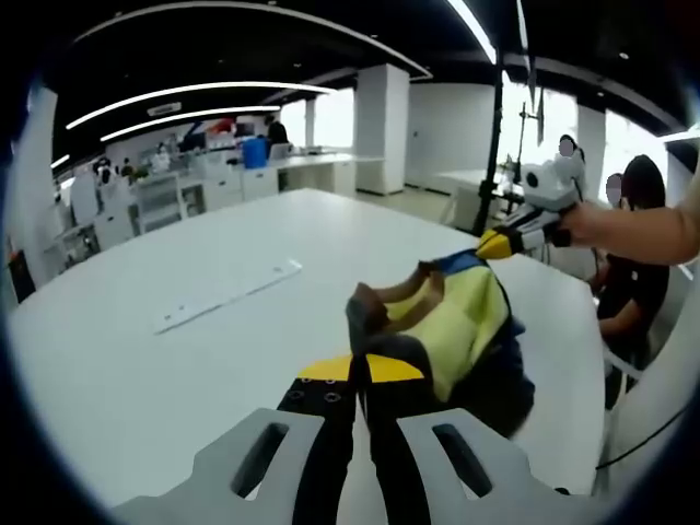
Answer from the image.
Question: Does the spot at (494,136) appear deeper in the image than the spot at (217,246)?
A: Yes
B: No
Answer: A

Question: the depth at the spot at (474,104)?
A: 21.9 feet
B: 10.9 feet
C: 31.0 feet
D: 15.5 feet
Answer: B

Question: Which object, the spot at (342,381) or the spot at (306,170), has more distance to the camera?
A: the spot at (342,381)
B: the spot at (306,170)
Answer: B

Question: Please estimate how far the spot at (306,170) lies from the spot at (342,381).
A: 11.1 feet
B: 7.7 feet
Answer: A

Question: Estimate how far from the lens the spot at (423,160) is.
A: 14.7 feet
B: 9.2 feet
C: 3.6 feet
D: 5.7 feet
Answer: A

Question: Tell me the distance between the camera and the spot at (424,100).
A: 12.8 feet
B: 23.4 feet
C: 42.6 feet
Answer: A

